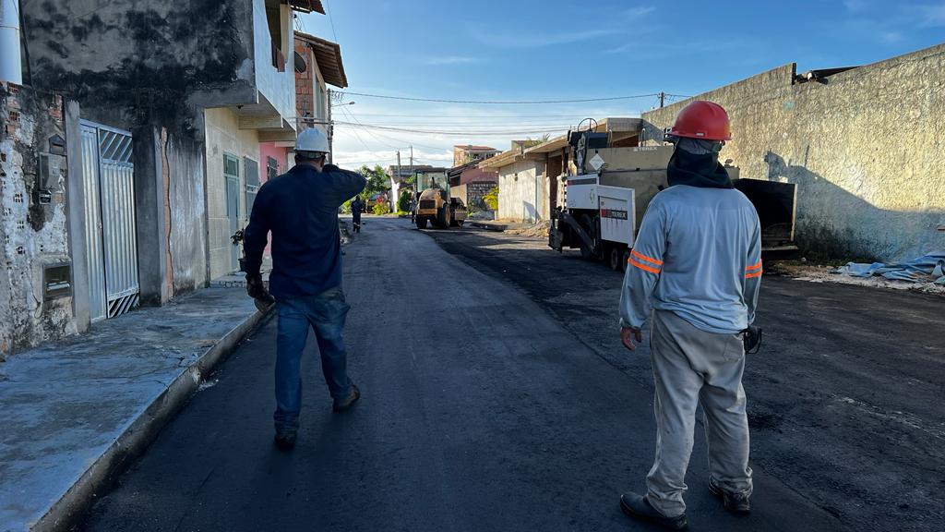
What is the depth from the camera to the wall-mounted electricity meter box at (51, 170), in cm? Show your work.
Opposite edges: (51, 153), (51, 192)
Real span across the line of sight ≈ 35.3 cm
Span in the image = 192 − 153 = 39 px
Focal length ≈ 660 px
Distance = focal length × real span ÷ span in the image = 660 × 35.3 ÷ 39 = 597.4 cm
